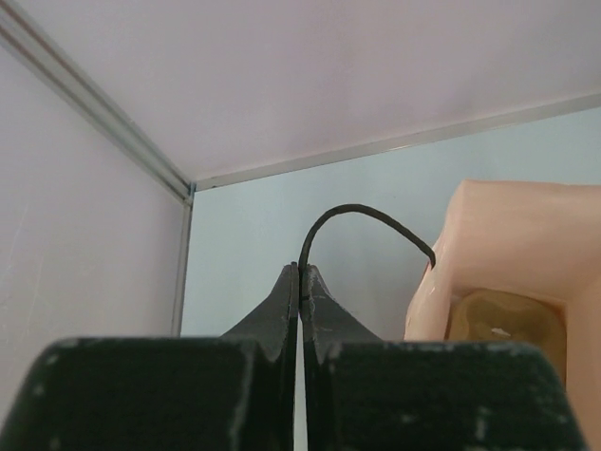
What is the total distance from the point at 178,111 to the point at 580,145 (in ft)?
1.779

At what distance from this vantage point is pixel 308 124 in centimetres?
54.9

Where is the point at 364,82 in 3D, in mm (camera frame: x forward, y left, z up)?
(485, -83, 188)

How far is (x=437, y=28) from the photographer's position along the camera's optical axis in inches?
16.66

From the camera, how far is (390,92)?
19.75 inches

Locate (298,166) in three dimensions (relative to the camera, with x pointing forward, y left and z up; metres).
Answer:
(0.599, 0.003, 0.095)

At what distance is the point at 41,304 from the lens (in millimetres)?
378

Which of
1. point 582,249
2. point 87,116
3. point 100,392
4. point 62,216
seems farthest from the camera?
point 87,116

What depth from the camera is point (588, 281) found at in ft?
0.783

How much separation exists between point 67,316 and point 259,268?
0.238 meters

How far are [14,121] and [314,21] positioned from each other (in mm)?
336

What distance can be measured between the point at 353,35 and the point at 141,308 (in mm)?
448

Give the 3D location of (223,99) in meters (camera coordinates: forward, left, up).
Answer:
(0.503, 0.104, 0.171)

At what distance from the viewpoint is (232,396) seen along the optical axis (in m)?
0.032

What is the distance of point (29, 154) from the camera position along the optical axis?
0.396 m

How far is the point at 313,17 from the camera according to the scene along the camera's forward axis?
16.06 inches

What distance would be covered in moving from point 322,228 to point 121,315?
0.292 metres

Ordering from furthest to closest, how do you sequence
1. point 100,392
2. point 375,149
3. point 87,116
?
point 375,149 > point 87,116 > point 100,392

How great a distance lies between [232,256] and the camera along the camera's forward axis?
556mm

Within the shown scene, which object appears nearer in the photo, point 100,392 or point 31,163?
point 100,392

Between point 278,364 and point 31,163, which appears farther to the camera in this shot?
point 31,163

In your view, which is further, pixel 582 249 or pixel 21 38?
pixel 21 38

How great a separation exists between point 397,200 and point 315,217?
0.119m
